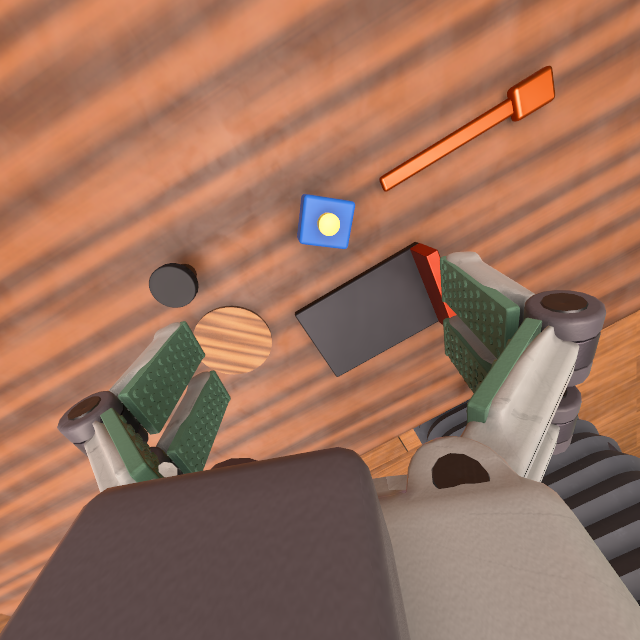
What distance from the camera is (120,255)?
0.318m

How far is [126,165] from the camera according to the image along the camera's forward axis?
285mm

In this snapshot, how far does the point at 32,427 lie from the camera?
1.282ft

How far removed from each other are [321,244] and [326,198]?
0.046m

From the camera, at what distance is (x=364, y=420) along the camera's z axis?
0.480 meters

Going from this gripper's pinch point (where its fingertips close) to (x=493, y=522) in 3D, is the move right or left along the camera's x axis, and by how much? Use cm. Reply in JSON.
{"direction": "right", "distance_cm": 2.2}

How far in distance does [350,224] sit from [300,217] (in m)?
0.055

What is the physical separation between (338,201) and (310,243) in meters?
0.051

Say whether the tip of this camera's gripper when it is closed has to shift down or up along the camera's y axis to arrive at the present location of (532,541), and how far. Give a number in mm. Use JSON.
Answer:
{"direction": "down", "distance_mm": 19}

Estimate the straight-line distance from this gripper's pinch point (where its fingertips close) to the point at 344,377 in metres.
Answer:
0.312

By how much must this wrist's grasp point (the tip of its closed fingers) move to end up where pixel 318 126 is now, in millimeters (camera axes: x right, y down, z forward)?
(-2, -207, 160)

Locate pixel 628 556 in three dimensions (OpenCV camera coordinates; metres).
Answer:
(0.419, 0.321, 0.391)

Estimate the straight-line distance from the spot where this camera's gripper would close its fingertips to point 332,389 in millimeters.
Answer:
322

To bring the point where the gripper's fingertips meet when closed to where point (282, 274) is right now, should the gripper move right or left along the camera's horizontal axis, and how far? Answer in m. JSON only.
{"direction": "left", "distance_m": 0.047}

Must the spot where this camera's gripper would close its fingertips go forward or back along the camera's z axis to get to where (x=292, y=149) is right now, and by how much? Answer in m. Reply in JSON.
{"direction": "forward", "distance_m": 0.165}

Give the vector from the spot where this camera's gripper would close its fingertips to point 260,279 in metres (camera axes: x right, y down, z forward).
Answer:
(-0.073, -0.058, 0.217)

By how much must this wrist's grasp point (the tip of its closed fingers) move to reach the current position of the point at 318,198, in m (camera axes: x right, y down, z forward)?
(-0.002, -0.132, 0.156)

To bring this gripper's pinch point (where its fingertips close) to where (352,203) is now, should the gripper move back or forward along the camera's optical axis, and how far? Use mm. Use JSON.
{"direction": "forward", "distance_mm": 163}

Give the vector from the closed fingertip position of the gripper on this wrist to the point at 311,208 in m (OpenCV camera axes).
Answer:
(-0.009, -0.122, 0.159)

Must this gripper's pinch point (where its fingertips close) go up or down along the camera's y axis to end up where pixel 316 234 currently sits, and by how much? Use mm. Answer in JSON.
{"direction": "up", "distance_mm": 99}
